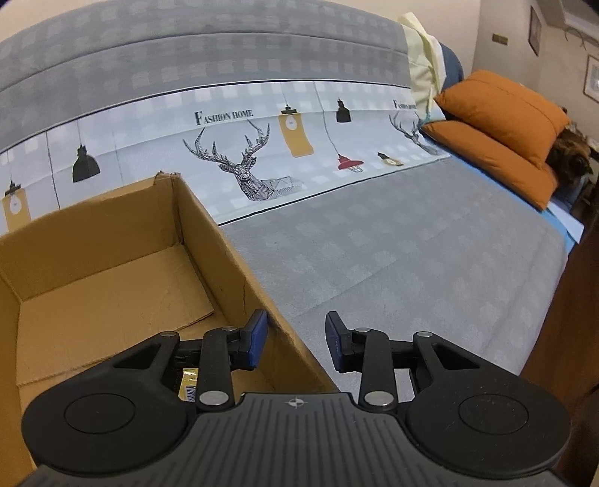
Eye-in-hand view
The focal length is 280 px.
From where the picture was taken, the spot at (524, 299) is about 342 mm away.
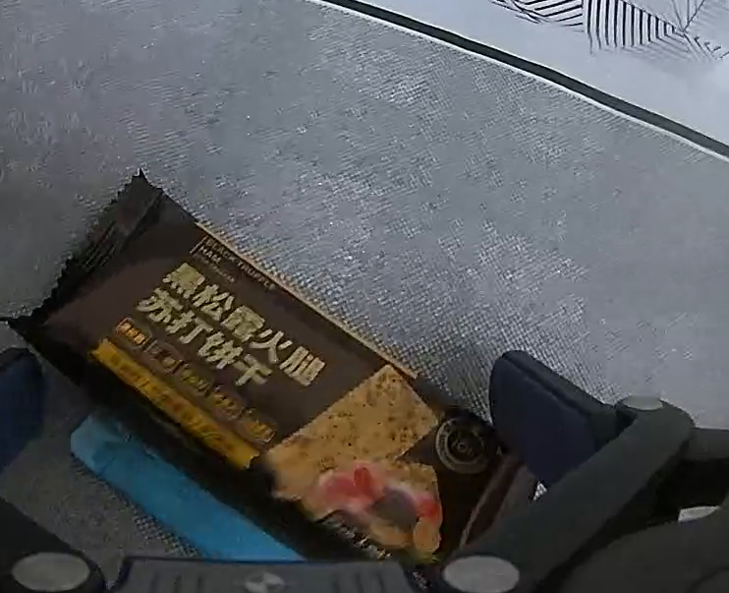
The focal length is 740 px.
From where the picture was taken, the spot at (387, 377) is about 155 mm away.
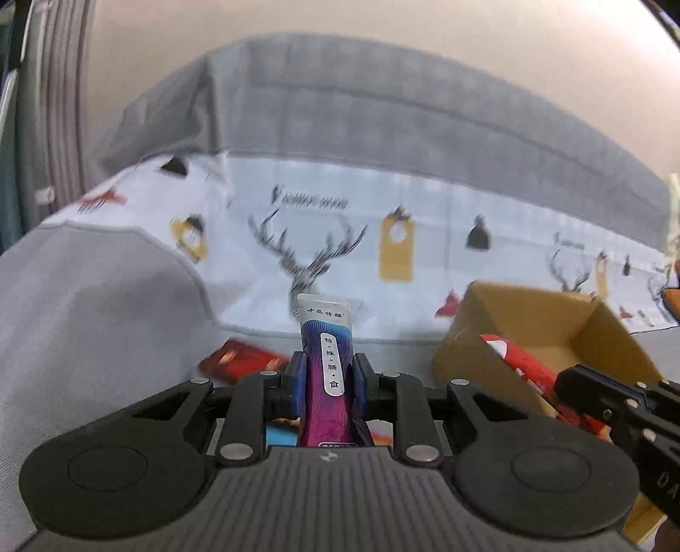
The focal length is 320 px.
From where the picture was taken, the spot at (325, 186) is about 511 mm away.
